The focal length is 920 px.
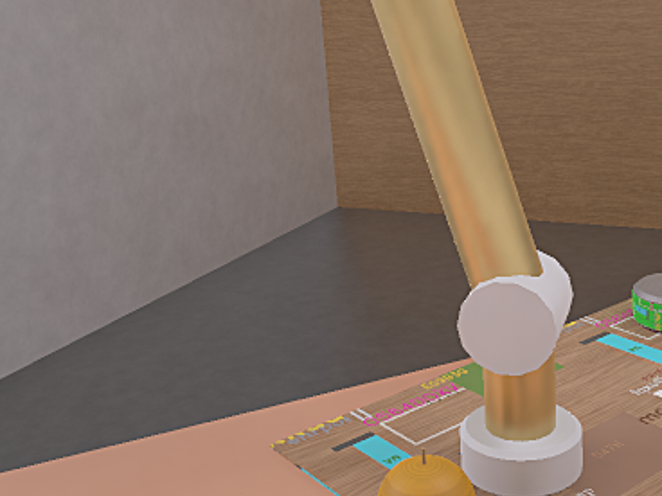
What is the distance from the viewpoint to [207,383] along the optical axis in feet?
9.18

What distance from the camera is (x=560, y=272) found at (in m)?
0.60

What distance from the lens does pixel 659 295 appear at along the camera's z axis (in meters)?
0.82

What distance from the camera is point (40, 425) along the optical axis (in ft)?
8.67
